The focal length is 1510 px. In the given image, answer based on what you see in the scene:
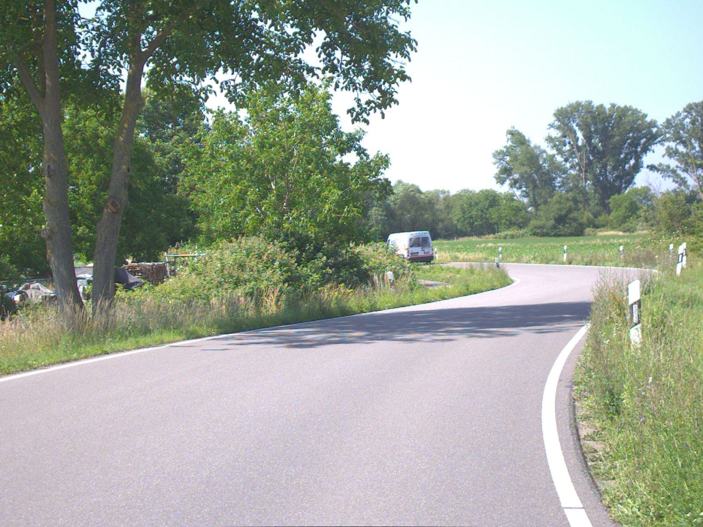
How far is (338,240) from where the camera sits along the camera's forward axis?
53.6 m

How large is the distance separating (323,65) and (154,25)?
449cm

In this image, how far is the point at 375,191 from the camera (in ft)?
188

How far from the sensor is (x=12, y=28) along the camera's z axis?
2654cm

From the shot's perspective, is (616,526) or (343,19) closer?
(616,526)

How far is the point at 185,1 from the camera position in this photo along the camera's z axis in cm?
2849

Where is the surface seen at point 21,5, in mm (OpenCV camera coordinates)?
(-5611, -4370, 25547)

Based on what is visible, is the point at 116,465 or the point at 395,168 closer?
the point at 116,465

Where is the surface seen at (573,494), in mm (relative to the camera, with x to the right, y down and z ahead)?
(1348, 1397, 9168)

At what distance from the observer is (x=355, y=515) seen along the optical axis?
27.1ft

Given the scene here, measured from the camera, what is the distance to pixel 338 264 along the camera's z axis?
173 ft

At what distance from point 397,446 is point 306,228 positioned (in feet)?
132

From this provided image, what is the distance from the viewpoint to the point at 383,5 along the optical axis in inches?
1113

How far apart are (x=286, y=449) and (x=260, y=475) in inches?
43.0

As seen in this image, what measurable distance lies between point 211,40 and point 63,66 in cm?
266

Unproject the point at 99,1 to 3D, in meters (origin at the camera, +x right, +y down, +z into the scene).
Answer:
(-5.20, -5.38, 31.04)

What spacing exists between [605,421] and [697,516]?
574cm

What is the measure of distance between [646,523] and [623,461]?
2.25 metres

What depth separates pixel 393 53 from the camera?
27.7 meters

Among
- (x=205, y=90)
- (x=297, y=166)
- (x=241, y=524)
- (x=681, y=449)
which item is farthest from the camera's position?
(x=297, y=166)

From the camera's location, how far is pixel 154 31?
26962mm

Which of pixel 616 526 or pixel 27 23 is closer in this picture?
pixel 616 526

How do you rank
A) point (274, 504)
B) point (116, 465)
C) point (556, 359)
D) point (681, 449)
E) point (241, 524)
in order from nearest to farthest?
point (681, 449)
point (241, 524)
point (274, 504)
point (116, 465)
point (556, 359)
